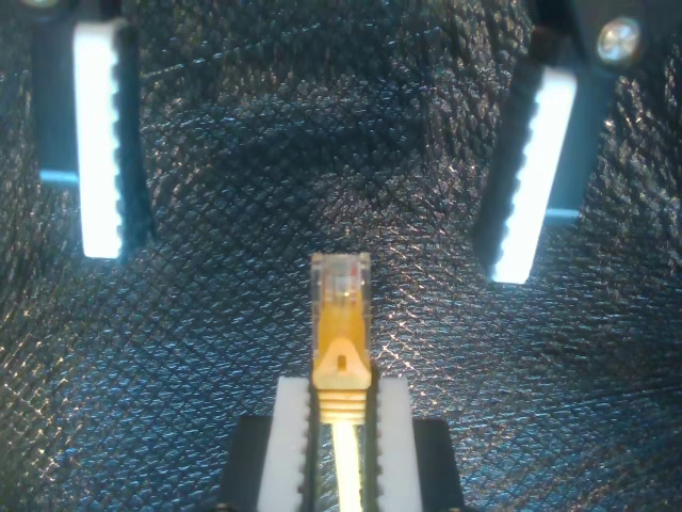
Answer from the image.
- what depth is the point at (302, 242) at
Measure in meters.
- 0.408 m
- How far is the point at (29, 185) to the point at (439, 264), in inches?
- 10.3 in
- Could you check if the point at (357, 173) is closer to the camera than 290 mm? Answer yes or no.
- No
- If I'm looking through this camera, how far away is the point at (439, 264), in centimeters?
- 41.0 cm
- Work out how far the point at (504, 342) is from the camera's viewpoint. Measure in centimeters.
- 41.0 cm
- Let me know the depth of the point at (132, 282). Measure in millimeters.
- 408 mm
